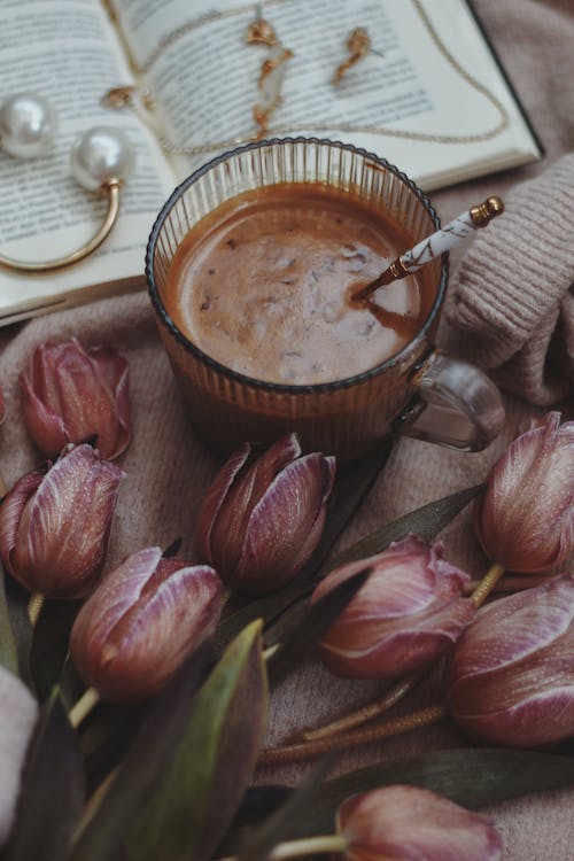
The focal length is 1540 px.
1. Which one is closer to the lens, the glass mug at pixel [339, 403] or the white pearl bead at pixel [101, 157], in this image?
The glass mug.
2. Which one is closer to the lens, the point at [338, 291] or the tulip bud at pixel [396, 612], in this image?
The tulip bud at pixel [396, 612].
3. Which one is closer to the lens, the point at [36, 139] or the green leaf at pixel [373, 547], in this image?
The green leaf at pixel [373, 547].
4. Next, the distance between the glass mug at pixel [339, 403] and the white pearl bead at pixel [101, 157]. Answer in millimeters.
134 mm.
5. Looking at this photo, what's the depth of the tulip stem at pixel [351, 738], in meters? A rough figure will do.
0.42 m.
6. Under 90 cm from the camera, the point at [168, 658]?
Yep.
